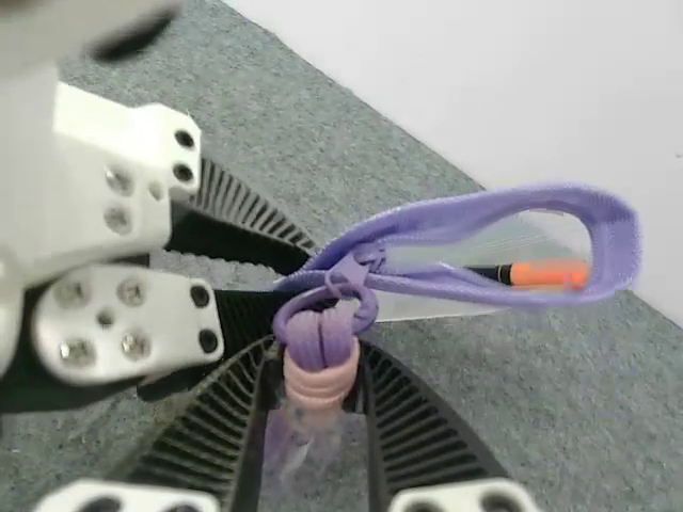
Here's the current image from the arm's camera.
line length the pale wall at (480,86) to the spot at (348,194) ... 17 cm
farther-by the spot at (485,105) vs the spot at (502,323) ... 7 cm
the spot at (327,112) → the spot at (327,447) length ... 31 cm
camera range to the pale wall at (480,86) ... 46 cm
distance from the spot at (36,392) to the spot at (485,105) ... 45 cm
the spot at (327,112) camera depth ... 47 cm
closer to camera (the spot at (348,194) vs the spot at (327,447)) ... the spot at (327,447)
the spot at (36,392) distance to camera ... 9 cm
